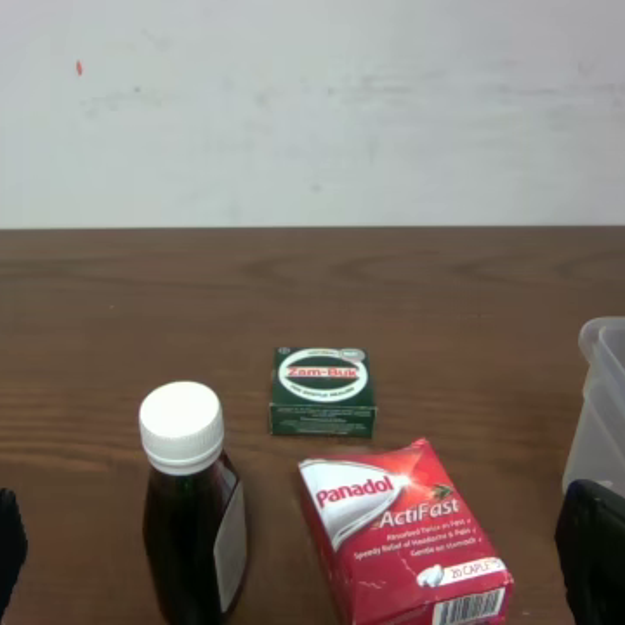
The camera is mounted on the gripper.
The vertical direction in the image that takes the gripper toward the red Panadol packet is down.
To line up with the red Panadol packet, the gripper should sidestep right.
